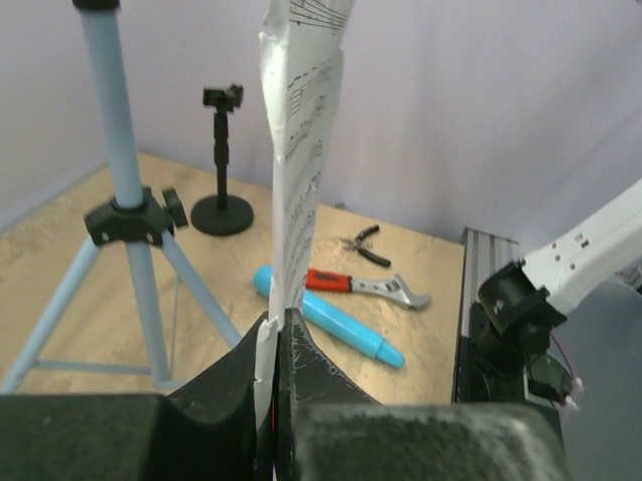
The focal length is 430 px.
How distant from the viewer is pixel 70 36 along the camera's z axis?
0.713 m

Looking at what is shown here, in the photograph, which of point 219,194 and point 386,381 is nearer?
point 386,381

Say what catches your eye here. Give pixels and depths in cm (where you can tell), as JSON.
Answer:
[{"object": "page", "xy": [298, 150]}, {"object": "black mic stand", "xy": [222, 160], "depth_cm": 68.6}]

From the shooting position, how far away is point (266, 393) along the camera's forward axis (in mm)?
91

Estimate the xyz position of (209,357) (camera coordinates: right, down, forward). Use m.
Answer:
(-0.141, 0.148, 0.537)

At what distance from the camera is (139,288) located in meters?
0.348

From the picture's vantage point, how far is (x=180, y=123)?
87.1 centimetres

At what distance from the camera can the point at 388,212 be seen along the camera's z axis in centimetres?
85.1

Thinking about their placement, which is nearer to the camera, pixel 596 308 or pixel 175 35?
pixel 596 308

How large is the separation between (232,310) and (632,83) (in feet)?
2.112

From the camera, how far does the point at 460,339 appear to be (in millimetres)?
616

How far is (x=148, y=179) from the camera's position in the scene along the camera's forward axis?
820 mm

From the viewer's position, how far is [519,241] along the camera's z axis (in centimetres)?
80.8

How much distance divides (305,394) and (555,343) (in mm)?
657

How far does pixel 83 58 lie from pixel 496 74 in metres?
0.696

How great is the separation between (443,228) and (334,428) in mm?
839

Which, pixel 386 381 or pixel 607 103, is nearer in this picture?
pixel 386 381

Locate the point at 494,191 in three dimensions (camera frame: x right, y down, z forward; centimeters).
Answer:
(30.2, -8.5, 76.5)
